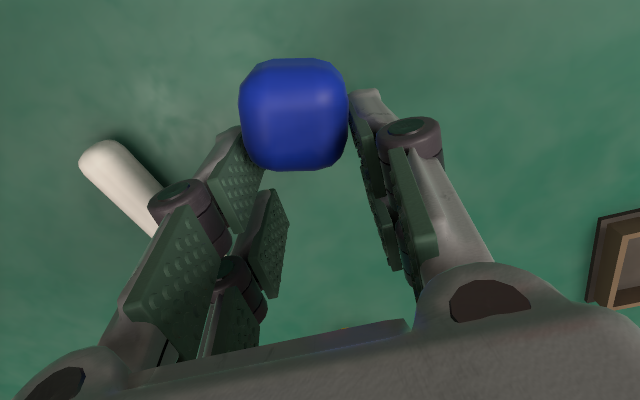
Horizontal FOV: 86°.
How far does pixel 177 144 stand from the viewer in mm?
236

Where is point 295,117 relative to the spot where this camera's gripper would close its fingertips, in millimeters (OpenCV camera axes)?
(-5, -19, -30)

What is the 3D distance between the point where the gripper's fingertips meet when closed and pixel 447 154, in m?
0.151

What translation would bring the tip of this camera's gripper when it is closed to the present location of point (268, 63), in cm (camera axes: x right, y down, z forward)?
(-1.3, -3.7, -2.4)

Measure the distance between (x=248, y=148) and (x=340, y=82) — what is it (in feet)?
0.114

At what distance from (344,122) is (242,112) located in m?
0.031

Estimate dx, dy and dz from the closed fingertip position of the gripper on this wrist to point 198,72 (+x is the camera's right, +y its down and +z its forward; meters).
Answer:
(-0.073, -0.074, 0.082)

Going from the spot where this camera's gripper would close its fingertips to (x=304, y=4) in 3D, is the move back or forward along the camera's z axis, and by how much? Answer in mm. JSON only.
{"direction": "forward", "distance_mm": 65}

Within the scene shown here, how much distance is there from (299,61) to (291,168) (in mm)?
33

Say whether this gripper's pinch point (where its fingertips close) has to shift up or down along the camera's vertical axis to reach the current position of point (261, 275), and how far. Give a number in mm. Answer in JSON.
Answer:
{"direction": "down", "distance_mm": 30}

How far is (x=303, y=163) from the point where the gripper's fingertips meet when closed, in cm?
2.2

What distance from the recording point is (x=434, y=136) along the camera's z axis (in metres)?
0.080

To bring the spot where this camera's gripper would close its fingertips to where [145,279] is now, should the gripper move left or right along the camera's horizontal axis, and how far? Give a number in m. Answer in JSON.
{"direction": "left", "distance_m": 0.030}

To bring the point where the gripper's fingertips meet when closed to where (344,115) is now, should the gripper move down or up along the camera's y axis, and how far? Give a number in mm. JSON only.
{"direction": "up", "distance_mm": 21}

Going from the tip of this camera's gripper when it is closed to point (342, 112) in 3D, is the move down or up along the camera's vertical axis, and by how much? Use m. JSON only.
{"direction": "up", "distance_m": 0.021}

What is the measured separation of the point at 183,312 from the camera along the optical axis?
2.76 inches

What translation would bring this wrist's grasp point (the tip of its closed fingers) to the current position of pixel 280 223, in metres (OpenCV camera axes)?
(-0.014, 0.015, 0.014)

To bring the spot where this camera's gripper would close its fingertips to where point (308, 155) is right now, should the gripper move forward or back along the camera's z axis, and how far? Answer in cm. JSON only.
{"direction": "back", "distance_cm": 2.3}

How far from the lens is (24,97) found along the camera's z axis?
0.712 feet

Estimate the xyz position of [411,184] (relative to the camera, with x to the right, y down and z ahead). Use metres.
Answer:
(0.017, -0.003, 0.065)
